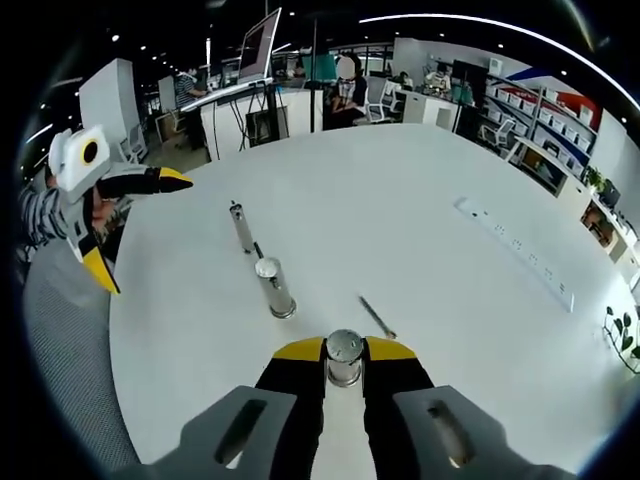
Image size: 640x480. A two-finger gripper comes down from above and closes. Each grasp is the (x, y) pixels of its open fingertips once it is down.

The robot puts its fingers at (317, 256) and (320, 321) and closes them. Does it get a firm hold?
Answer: No

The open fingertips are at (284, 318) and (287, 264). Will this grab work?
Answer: Yes

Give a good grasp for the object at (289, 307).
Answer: [[245, 303], [305, 275]]

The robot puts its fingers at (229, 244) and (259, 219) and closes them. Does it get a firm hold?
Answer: Yes

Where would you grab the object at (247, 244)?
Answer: [[224, 230], [263, 231]]

